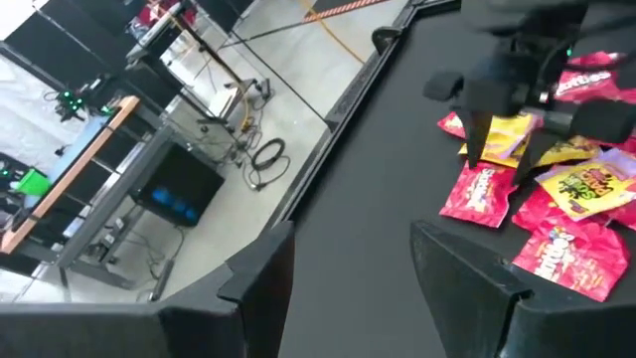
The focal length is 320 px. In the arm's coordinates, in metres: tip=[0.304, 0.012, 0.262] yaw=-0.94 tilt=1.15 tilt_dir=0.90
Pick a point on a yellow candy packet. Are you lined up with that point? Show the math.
Yellow candy packet: at (590, 187)
Where the gripper would land if lowered vertically: below the image
Gap right in the image ≈ 0.145 m
Gap up in the image ≈ 0.141 m
Image right, in the arm's axes = (cos(yaw), sin(yaw)) = (cos(-0.94), sin(-0.94)) = (0.590, -0.808)
Image up, in the arm's axes = (-sin(yaw), cos(yaw)) = (0.808, 0.590)
Move = gap right * image right + gap up * image up = 0.145 * (0.590, -0.808) + 0.141 * (0.808, 0.590) = (0.199, -0.034) m
Target = tip + move = (0.304, 0.012) + (0.199, -0.034) = (0.503, -0.022) m
Length of the move = sqrt(0.199^2 + (-0.034)^2) = 0.202 m
Lined up (within 0.02 m)? 0.202 >= 0.02, so no
